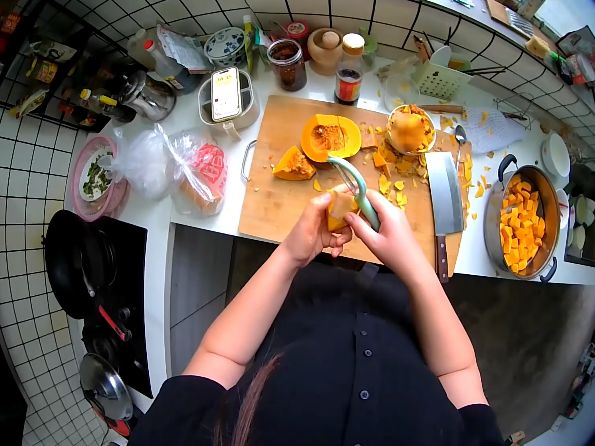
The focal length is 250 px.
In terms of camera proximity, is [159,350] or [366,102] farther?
[159,350]

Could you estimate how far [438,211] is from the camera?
52.5 cm

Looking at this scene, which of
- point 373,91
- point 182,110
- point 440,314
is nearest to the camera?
point 440,314

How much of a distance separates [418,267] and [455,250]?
33.9cm

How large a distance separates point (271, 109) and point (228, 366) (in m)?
0.56

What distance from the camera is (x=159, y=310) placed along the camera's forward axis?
2.098 feet

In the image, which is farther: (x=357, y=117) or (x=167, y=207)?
(x=167, y=207)

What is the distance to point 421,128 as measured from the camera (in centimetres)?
44.0

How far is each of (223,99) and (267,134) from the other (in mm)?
141

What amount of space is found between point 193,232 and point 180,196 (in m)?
0.32

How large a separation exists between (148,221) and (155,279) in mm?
179

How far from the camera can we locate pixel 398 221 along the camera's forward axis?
290mm

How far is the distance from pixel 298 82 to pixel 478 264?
68.6 cm

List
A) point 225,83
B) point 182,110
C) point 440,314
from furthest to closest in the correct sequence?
point 182,110
point 225,83
point 440,314

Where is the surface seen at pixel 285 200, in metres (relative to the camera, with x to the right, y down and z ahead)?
(-0.027, -0.053, 0.570)

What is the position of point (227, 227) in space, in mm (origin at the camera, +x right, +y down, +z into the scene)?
(-178, 11, 606)

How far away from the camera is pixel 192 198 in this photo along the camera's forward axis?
0.53m

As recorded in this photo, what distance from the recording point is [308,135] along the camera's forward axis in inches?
20.20

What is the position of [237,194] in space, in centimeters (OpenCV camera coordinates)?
(-15.0, -7.1, 60.1)

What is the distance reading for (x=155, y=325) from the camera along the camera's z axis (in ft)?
2.10

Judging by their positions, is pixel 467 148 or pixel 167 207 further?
pixel 167 207

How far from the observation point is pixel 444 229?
521 mm

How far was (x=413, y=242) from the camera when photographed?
29.0 centimetres
